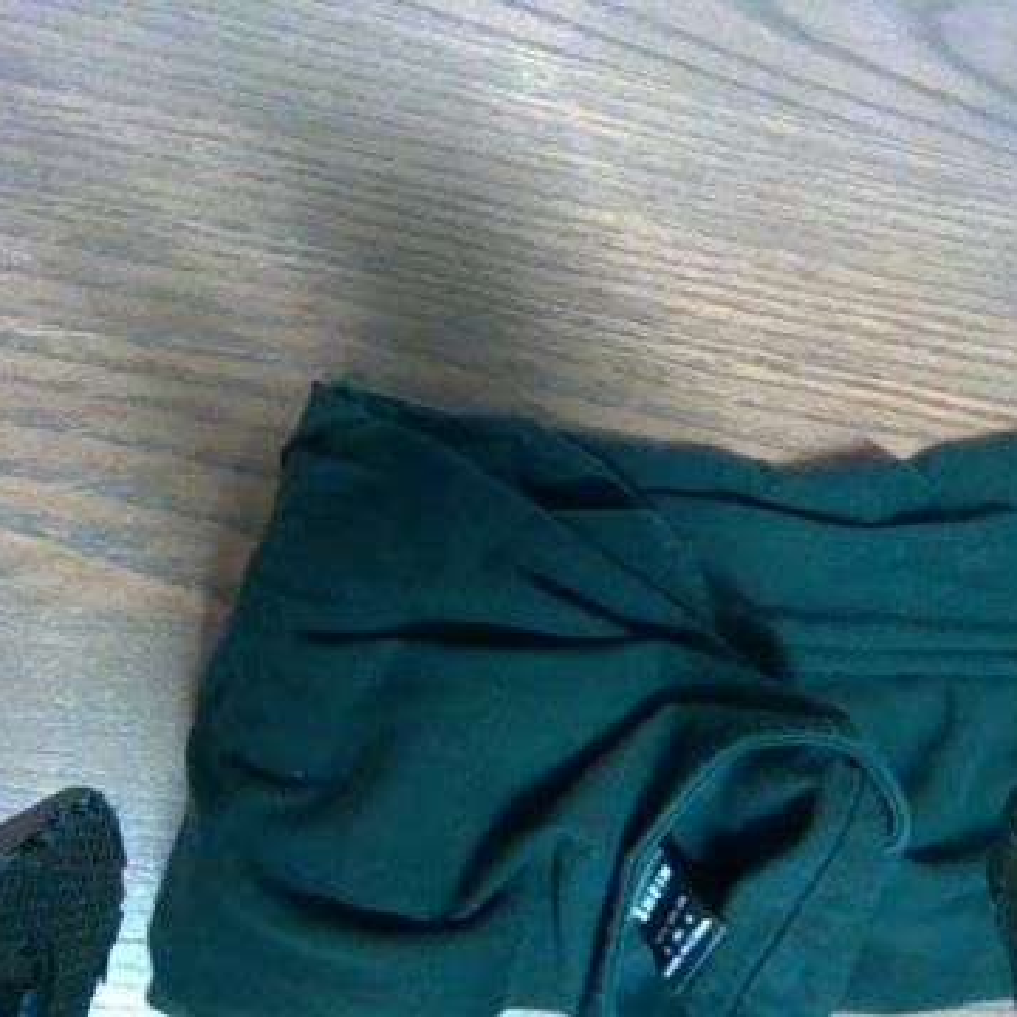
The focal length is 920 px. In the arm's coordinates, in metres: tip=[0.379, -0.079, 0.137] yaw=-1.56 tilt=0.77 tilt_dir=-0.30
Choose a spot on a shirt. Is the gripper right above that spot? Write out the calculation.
Shirt: at (730, 679)
Spot straight below the gripper: (380, 797)
Error right in the image ≈ 0.087 m
Error up in the image ≈ 0.030 m
Image right, in the arm's axes = (cos(yaw), sin(yaw)) = (cos(-1.56), sin(-1.56)) = (0.011, -1.000)
Image up, in the arm's axes = (-sin(yaw), cos(yaw)) = (1.000, 0.011)
Move = error right × image right + error up × image up = 0.087 × (0.011, -1.000) + 0.030 × (1.000, 0.011) = (0.031, -0.087) m
Goal = tip + move = (0.379, -0.079) + (0.031, -0.087) = (0.410, -0.166) m
Length of the move = √(0.031² + (-0.087)²) = 0.092 m
Lined up (within 0.02 m)? 0.092 ≥ 0.02, so no
